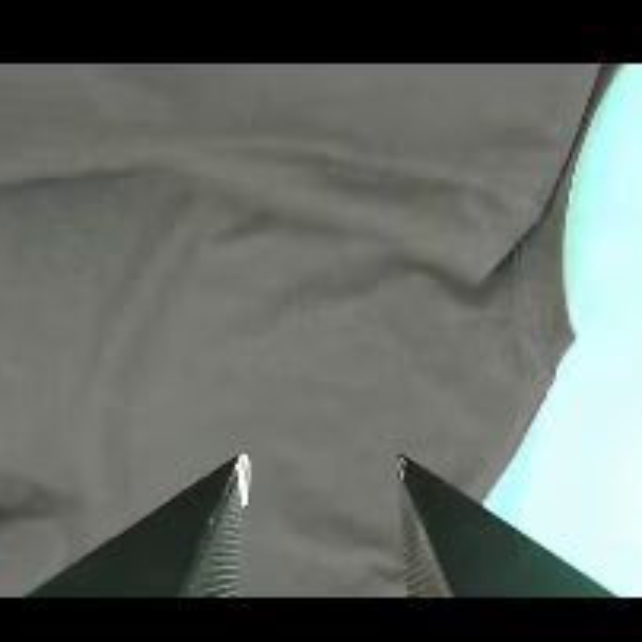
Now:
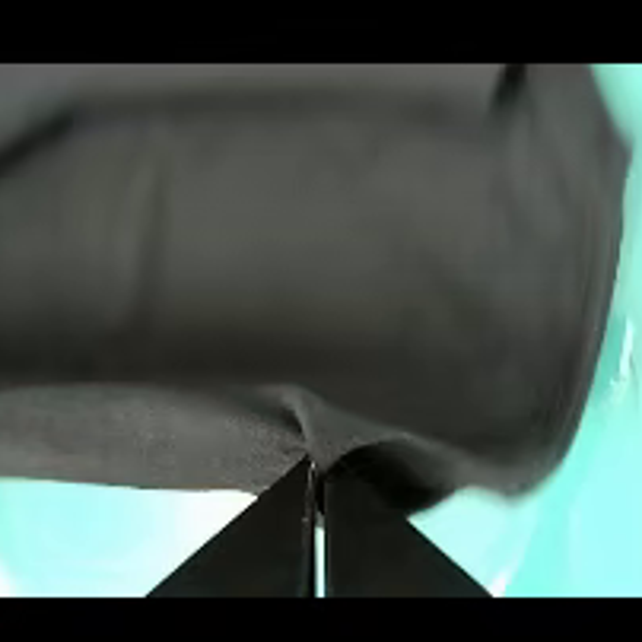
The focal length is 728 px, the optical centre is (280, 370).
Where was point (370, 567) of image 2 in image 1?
on the gripper
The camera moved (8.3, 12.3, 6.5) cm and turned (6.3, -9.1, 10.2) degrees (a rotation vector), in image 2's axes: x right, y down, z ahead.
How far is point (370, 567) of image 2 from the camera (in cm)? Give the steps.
Match in image 1: it moves with the camera, so can't triangulate
Depth by eye ~ 11.0 cm
